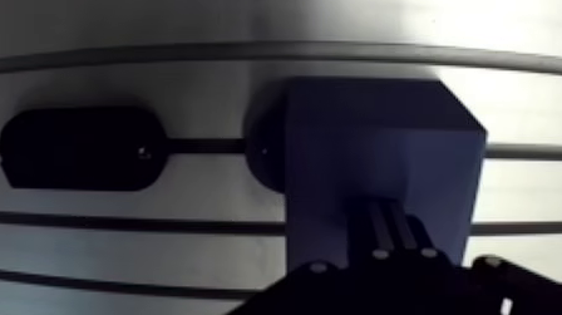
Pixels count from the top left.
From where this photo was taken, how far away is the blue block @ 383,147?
It's 17.0 cm away.
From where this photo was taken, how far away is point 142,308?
It's 30.1 cm away.
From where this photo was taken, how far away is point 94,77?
It's 23.6 cm away.
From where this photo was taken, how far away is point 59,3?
It's 21.9 cm away.
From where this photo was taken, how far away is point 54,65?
It's 23.9 cm away.
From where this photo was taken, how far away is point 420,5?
It's 21.2 cm away.
